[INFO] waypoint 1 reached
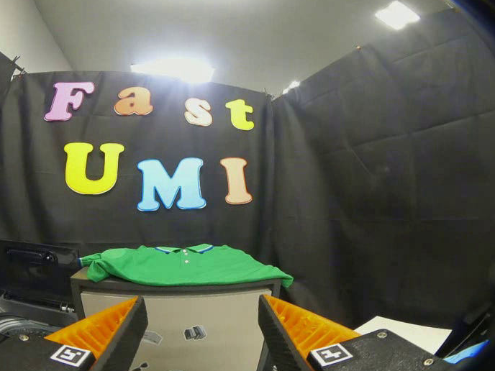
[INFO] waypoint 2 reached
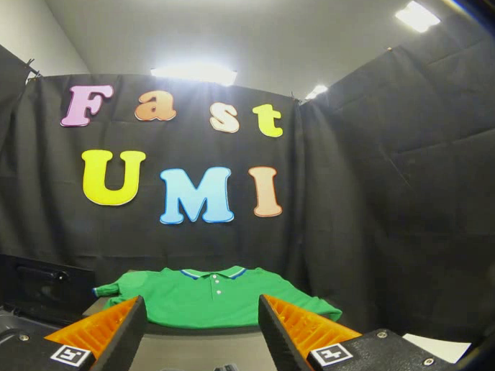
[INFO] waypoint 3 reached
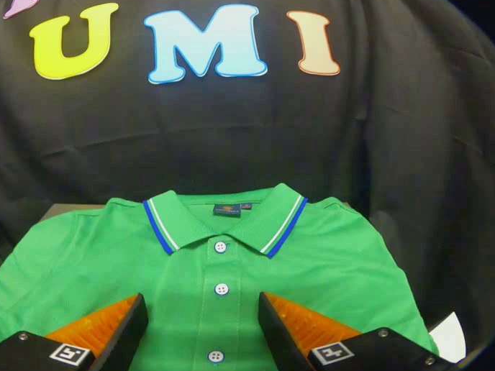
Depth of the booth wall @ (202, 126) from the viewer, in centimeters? Looks like 70 cm.
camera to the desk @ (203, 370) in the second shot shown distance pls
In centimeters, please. It's 22 cm away.
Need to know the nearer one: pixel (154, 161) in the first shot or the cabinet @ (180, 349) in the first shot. Looks like the cabinet @ (180, 349) in the first shot.
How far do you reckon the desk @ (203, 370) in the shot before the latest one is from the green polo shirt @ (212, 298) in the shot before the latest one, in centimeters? 16 cm or so.
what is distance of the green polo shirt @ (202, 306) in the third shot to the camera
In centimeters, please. Roughly 13 cm.
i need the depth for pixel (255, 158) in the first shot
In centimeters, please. Approximately 139 cm.
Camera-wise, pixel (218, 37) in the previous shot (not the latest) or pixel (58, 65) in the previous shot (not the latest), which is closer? I'd say pixel (58, 65) in the previous shot (not the latest).
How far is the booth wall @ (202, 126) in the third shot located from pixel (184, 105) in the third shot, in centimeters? About 10 cm.
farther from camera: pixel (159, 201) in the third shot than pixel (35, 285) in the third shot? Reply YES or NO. YES
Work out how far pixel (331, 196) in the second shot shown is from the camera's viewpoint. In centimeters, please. About 111 cm.
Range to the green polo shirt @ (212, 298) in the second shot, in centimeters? I'd say 37 cm.
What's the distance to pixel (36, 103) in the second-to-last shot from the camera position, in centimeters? It's roughly 84 cm from the lens.
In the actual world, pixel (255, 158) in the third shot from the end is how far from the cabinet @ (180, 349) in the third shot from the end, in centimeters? Roughly 120 cm.
